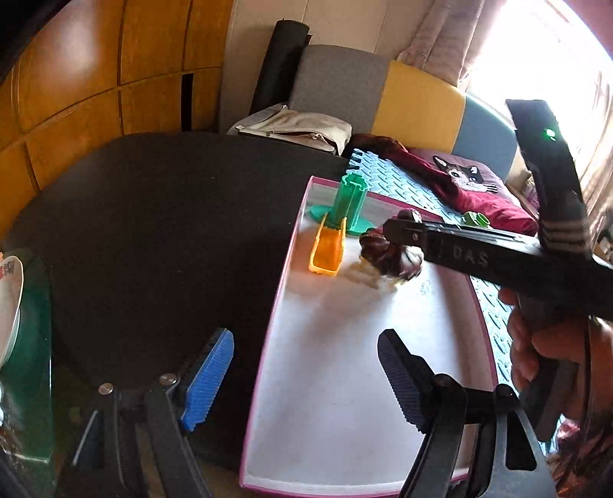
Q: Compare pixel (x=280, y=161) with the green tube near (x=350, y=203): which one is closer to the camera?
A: green tube near (x=350, y=203)
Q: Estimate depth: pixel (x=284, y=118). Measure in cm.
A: 65.5
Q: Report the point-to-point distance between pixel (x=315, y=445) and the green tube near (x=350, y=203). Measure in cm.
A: 21.3
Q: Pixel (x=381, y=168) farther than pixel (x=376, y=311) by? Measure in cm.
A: 23.5
